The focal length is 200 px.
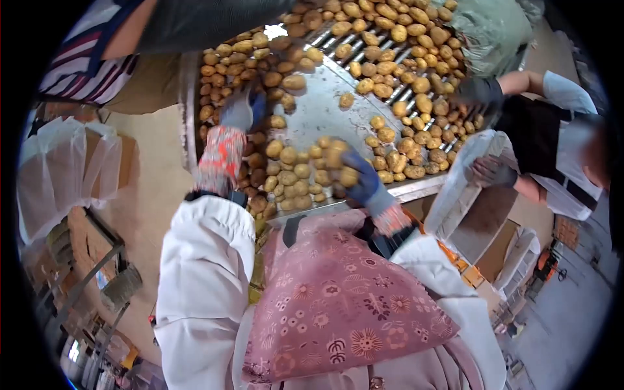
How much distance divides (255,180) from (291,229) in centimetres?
17.3

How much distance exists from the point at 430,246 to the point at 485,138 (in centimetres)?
46.4

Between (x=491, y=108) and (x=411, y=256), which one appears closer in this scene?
(x=411, y=256)

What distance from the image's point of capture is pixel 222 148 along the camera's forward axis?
0.956 feet

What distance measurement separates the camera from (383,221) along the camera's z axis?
0.389 metres

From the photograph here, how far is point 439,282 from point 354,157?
10.70 inches

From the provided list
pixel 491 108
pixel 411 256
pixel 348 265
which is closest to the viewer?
pixel 348 265

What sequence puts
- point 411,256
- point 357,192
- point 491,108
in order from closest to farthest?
point 411,256, point 357,192, point 491,108

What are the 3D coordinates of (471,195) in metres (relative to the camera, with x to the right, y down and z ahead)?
(0.462, -0.033, 0.482)

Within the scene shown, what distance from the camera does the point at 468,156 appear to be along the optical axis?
0.491m

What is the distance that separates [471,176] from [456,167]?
0.215 ft

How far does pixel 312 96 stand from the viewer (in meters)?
0.454

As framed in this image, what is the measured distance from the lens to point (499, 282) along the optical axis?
767 millimetres

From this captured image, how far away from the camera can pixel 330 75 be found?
1.418 ft

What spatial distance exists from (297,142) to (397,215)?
0.310 metres

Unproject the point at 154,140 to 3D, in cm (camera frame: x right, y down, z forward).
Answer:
(-119.5, -47.4, 99.4)

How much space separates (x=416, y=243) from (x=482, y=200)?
0.601m

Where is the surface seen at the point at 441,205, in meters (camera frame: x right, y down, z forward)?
(0.375, -0.003, 0.541)

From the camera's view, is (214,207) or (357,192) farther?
(357,192)

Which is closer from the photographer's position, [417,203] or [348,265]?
[348,265]

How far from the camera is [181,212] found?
0.241 metres

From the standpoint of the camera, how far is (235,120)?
32.5cm

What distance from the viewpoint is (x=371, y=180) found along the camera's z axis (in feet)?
1.250
